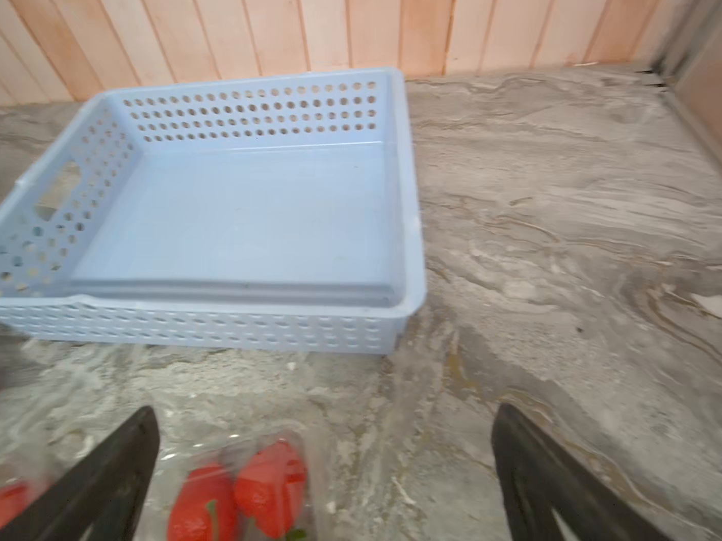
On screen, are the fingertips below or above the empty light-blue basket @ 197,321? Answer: In the 2D image, the fingertips are below the empty light-blue basket @ 197,321.
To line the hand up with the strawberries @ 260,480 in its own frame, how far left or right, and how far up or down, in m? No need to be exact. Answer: Go 0.04m left and 0.12m down.
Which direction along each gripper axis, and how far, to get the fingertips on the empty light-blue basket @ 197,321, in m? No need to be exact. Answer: Shift 0.10m left, 0.08m down and 0.13m forward.
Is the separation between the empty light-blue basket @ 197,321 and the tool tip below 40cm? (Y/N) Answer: Y
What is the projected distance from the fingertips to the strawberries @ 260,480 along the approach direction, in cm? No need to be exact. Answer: It's 6cm.
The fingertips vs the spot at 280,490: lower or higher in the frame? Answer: In the frame, the fingertips appear higher than the spot at 280,490.
